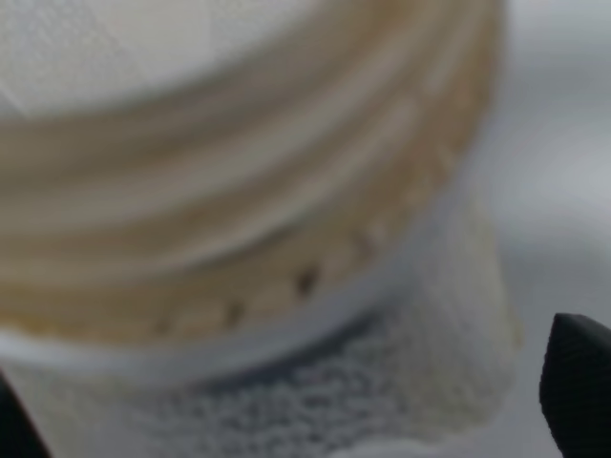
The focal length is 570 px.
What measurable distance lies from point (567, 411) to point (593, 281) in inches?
2.31

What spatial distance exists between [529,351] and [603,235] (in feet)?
0.140

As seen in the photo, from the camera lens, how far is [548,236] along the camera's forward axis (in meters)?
0.169

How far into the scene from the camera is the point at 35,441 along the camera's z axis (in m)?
0.097

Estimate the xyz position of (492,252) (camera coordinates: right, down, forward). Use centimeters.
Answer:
(5.5, 0.6, 16.7)

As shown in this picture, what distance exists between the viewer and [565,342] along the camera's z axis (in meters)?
0.116

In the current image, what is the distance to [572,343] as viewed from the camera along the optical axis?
11.4 centimetres

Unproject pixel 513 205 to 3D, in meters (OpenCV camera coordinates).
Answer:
(0.063, -0.008, 0.173)

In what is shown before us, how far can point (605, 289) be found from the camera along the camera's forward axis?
0.162 metres

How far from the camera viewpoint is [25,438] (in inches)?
3.69

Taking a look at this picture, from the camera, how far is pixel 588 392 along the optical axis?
10.9 cm

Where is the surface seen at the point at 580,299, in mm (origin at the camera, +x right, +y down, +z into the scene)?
(77, 18, 161)

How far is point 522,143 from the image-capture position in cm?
18.1

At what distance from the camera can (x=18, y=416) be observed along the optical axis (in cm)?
9.2

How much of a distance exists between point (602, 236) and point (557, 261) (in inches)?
0.64
